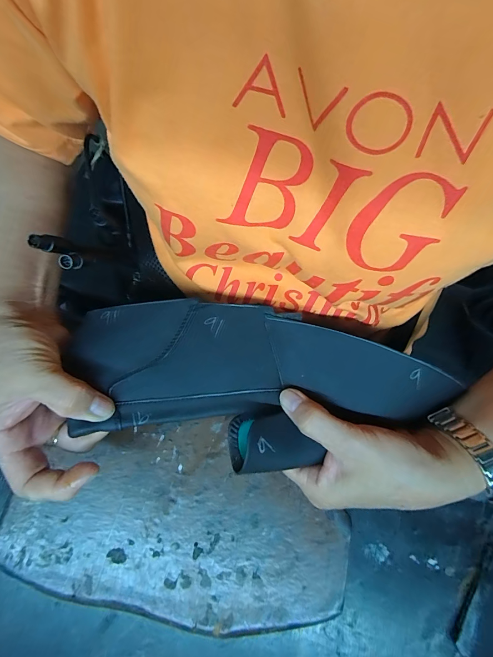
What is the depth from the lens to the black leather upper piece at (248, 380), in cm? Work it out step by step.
Opposite edges: (74, 330), (436, 410)
True size parallel to the image plane: about 26.7 cm
Size in pixels = sqrt((436 - 74)^2 + (410 - 330)^2) = 371 px
Focal length: about 310 px
Depth = focal length * true size / size in pixels = 310 * 26.7 / 371 = 22.3 cm
